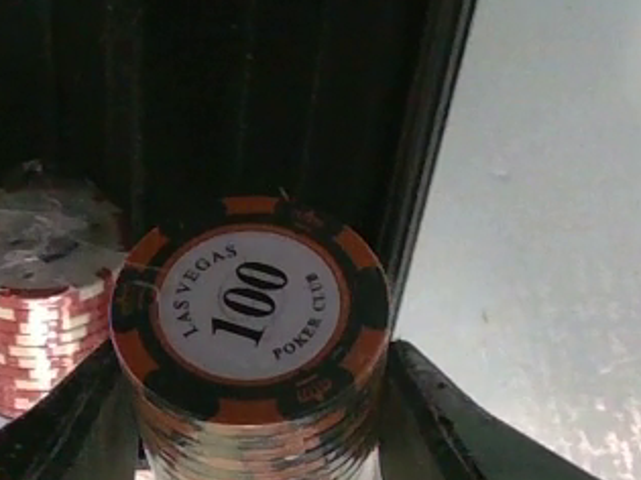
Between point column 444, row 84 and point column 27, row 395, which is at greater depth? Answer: point column 27, row 395
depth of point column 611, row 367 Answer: 19.6 cm
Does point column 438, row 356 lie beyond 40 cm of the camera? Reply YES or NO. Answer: NO
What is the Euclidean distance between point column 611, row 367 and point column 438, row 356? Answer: 3.8 cm
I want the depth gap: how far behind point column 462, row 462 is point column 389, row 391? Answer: 3.9 cm
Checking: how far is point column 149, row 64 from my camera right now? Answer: 15.9 cm
